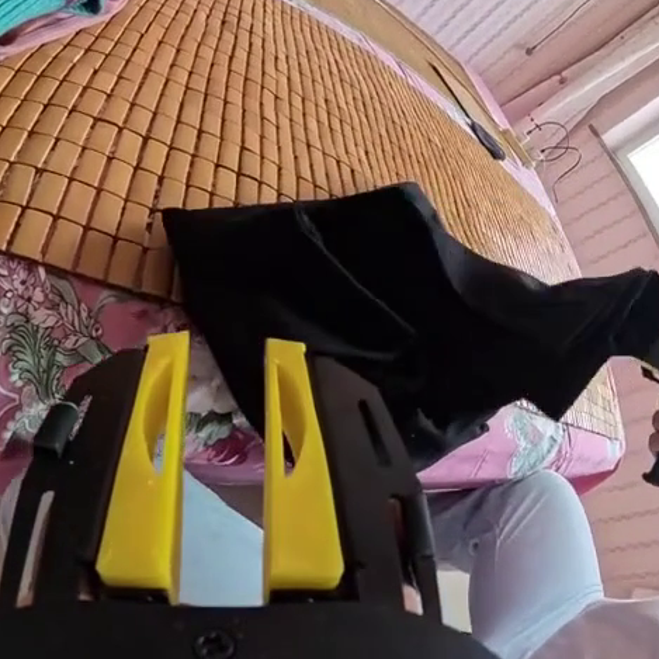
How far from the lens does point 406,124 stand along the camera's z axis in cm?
85.9

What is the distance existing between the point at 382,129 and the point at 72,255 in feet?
2.23

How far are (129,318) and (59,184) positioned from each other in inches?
5.31

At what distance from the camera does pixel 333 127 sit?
2.031ft

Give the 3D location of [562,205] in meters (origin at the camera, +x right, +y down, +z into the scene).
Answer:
(1.485, -0.744, 2.239)

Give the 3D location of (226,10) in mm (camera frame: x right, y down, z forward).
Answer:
(-155, -606, 590)

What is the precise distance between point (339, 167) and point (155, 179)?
305 millimetres

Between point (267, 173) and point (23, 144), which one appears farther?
point (267, 173)

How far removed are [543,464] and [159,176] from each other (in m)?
0.81

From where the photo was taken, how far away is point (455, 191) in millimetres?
863

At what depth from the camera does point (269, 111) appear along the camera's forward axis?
50.9cm

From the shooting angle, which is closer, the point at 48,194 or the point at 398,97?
the point at 48,194

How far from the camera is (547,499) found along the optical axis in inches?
23.90

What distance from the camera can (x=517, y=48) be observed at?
2.02 metres

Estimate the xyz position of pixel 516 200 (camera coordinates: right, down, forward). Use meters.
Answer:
(0.642, -0.420, 1.245)

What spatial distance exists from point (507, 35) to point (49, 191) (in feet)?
8.96

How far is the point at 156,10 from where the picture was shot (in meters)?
0.46

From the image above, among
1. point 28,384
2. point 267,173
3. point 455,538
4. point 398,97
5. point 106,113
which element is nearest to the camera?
point 28,384

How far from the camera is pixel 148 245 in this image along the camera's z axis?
0.31 m

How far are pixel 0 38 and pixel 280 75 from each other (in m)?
0.44

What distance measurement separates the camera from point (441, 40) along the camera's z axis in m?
1.99

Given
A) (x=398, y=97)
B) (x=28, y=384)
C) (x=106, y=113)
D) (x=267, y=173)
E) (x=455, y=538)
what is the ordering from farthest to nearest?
(x=398, y=97) → (x=455, y=538) → (x=267, y=173) → (x=106, y=113) → (x=28, y=384)

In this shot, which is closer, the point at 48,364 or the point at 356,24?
the point at 48,364
